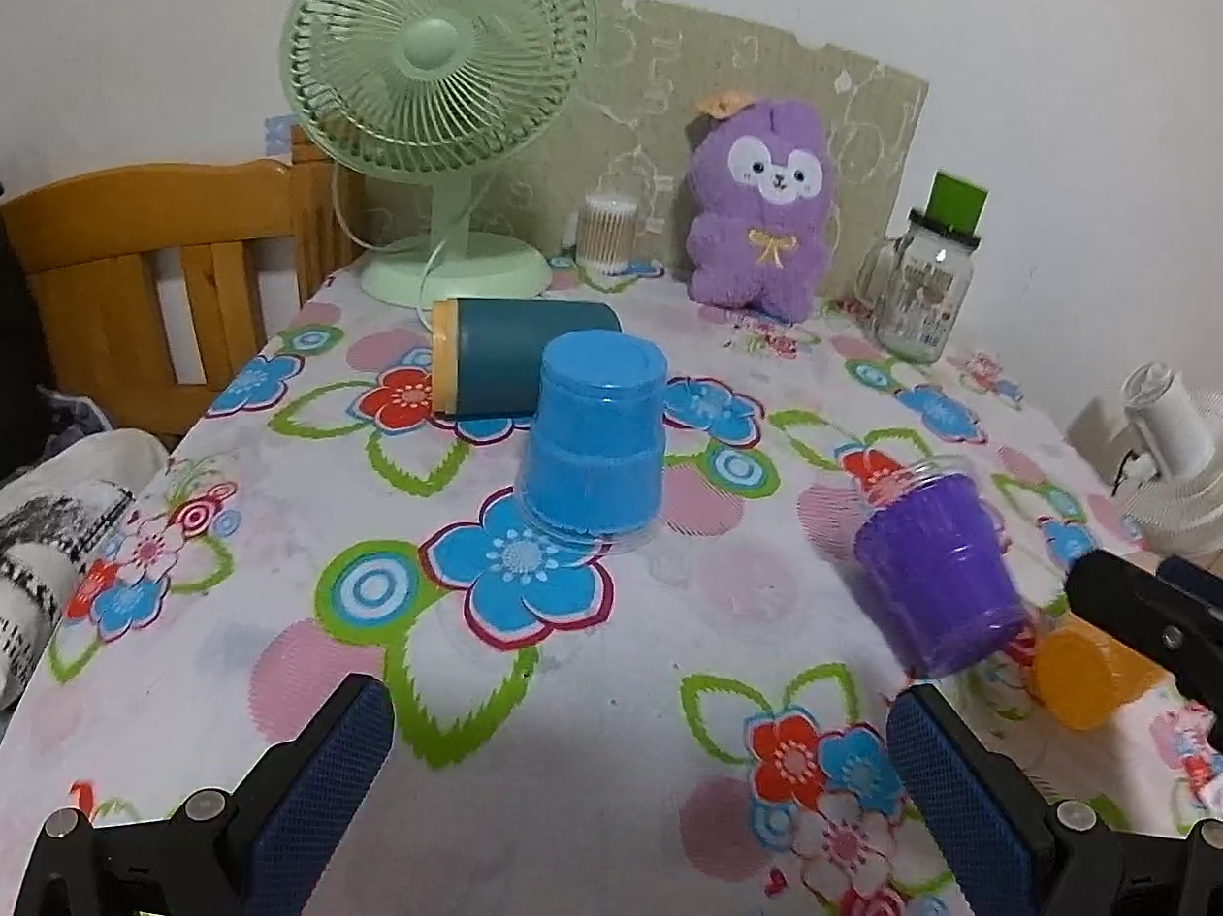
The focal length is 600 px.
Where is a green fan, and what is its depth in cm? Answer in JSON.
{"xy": [437, 95], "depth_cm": 30.5}
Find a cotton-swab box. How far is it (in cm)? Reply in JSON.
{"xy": [609, 231], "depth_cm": 53.7}
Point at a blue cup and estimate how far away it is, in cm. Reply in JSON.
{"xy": [595, 444], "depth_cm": 24.5}
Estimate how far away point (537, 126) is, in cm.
35.9
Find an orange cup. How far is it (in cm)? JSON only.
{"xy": [1087, 674], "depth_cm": 20.7}
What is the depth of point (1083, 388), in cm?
71.5
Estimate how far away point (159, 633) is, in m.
0.190
